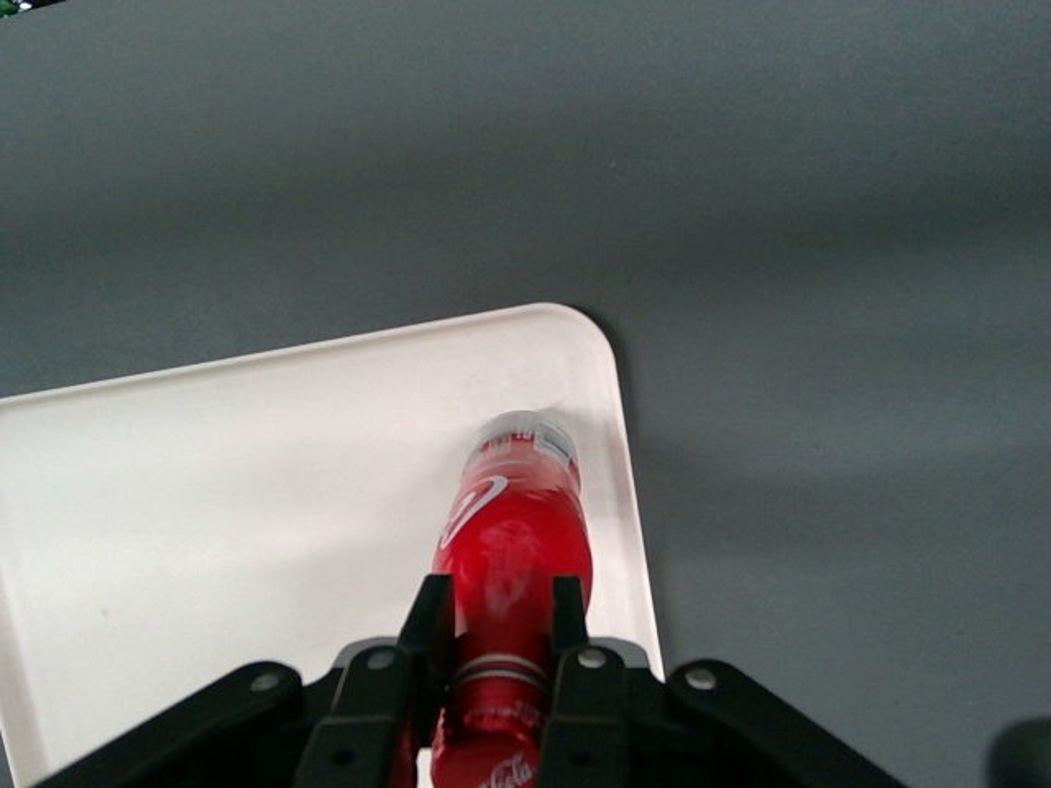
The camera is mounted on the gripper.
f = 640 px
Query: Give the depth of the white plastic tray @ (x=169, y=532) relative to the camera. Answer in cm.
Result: 34.2 cm
